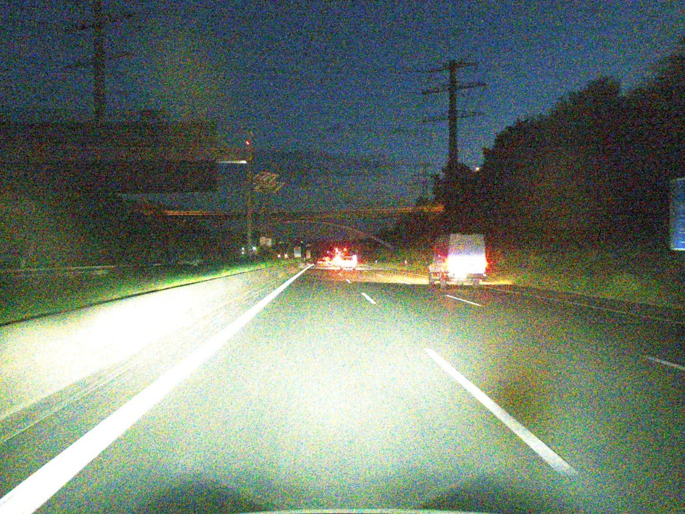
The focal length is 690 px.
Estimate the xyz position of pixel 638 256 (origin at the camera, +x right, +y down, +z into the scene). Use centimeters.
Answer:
(1666, -4, 3902)

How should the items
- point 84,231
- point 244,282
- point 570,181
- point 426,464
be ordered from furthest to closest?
point 84,231
point 570,181
point 244,282
point 426,464

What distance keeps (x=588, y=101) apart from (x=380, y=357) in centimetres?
5585

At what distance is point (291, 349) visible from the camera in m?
11.2

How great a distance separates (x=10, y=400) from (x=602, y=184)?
4761cm

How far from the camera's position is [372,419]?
6500mm

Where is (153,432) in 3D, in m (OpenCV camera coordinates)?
(-1.62, 1.43, 5.92)

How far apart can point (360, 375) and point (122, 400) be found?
120 inches

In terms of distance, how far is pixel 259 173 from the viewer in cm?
4938

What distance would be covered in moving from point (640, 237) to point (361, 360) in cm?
3159

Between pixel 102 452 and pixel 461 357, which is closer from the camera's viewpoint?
pixel 102 452

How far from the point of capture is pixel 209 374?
875 cm

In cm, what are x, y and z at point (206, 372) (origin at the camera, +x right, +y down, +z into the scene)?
(-178, 144, 904)

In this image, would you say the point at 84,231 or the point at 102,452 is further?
the point at 84,231

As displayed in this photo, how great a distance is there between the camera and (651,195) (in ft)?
138

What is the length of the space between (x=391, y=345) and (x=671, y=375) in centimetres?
447

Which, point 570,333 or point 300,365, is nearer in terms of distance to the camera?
point 300,365

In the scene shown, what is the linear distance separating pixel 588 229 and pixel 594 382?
39831 millimetres

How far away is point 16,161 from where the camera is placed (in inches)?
1629

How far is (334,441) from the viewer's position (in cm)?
562

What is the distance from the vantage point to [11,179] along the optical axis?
42822 millimetres

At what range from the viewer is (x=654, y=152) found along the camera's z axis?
148 ft

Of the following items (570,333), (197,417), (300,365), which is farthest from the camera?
(570,333)
